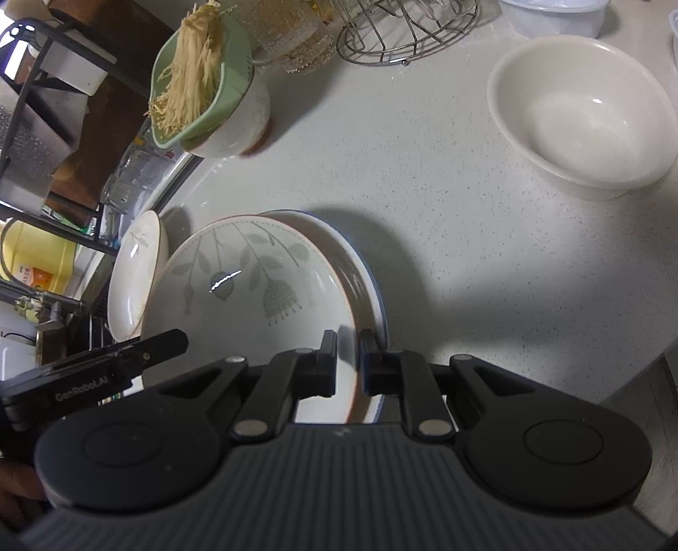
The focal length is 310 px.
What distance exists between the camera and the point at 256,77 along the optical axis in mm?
260

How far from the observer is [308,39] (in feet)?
0.92

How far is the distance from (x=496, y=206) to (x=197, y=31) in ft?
0.84

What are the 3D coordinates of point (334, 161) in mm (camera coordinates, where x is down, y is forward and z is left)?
(-82, 252, 8)

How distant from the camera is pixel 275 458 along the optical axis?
46 millimetres

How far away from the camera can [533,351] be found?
13.8 centimetres

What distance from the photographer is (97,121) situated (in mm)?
331

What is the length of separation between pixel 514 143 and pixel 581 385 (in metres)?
0.13

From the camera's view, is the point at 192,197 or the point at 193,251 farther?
the point at 192,197

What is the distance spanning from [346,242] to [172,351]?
0.13 m

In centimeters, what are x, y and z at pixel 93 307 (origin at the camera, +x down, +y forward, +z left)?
(11.2, 56.5, 59.5)

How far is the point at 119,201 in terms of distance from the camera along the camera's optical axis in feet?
1.42

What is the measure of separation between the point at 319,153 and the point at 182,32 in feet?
0.55

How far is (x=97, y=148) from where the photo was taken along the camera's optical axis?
1.198 feet

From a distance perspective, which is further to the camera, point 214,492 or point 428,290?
point 428,290

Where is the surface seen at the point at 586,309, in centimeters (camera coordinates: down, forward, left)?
(2.6, 12.7, -12.8)

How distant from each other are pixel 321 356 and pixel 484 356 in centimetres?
9.9

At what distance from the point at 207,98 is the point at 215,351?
0.22m

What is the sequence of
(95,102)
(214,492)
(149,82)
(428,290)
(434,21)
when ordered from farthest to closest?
(95,102) → (149,82) → (434,21) → (428,290) → (214,492)

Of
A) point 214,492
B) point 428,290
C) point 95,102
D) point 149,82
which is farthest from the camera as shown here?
point 95,102

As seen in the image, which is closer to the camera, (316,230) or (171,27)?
(316,230)

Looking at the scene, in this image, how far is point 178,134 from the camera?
0.25m

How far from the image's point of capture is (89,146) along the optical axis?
35.5cm
